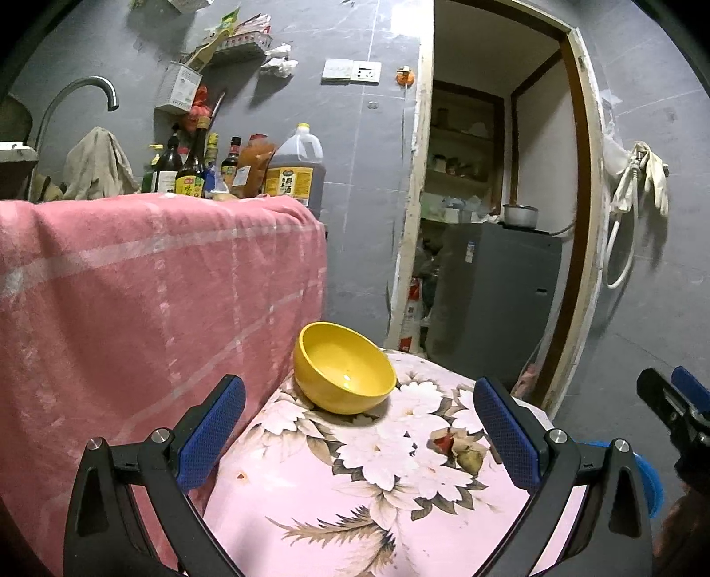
From the camera's point of view, is the yellow bowl at [344, 369] more than 300 mm away? Answer yes or no.
Answer:
yes
In this photo, does the flowered pink tablecloth at [337, 511] lie less than 400 mm from the point the shot was taken from? Answer yes or no.
Answer:
yes
Along the viewing direction, how far away is the trash scraps at [457, 446] in millimeters?
Answer:
282
Depth to point [250, 298], please. In millimeters, please.
Answer:
279
how far apart the flowered pink tablecloth at [337, 511] and the yellow bowl at [344, 369]
In millimeters, please.
Answer:
230
What is the direct line distance between the trash scraps at [457, 446] and point [562, 231] in millimeters?
Answer:
1301
Does point [562, 231] or point [404, 144] sit farther from the camera?
Answer:
point [562, 231]
Say how far point [250, 298] is from point [443, 95]. In millimeters, please.
Answer:
2279
